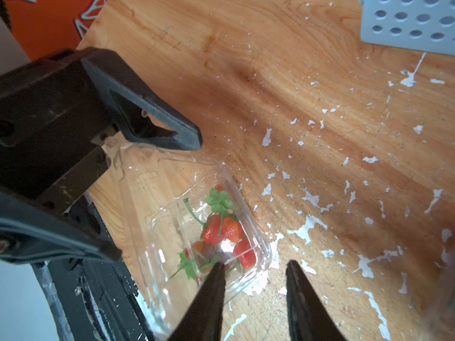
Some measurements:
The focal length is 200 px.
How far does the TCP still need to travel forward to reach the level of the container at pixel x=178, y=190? About 14.3 cm.
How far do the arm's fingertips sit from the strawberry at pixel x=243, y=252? About 11.4 cm.
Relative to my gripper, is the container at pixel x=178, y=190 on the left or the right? Left.
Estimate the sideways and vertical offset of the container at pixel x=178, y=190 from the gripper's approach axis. 10.0 cm to the left and 5.5 cm down.
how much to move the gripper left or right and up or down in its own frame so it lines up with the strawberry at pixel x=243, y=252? 1.5 cm to the left and 8.1 cm down.
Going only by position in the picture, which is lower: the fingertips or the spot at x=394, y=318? The spot at x=394, y=318.
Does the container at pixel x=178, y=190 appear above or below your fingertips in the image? Above.
